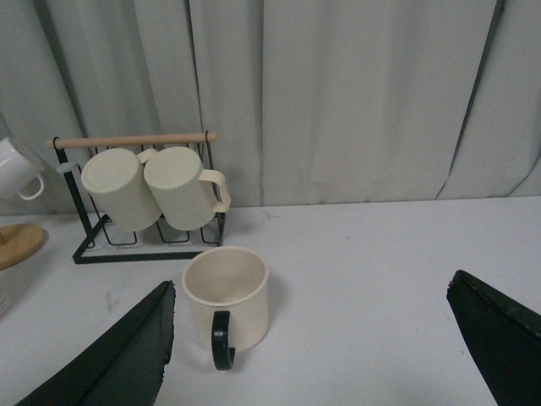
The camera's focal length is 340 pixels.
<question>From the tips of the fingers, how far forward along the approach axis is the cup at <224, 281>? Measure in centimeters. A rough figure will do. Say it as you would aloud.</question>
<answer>Twenty-five centimetres</answer>
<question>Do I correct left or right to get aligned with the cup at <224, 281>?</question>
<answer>Left</answer>
